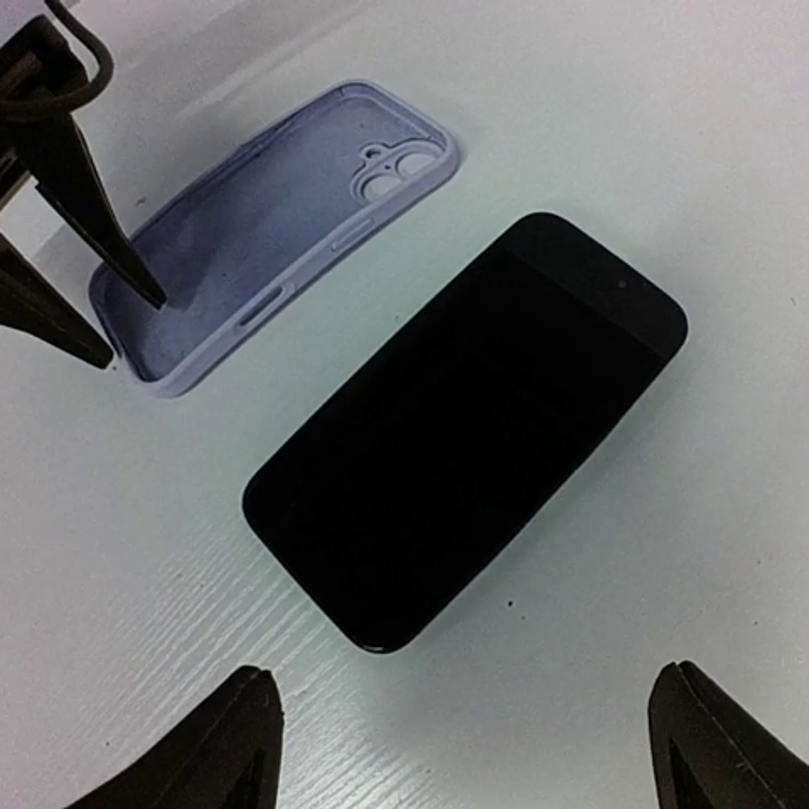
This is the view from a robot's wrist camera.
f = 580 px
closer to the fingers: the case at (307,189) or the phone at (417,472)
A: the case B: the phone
B
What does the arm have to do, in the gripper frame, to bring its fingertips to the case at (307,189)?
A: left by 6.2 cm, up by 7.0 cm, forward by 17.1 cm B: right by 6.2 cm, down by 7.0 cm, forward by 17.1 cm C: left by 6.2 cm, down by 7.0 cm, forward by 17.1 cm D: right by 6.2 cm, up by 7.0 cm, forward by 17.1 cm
A
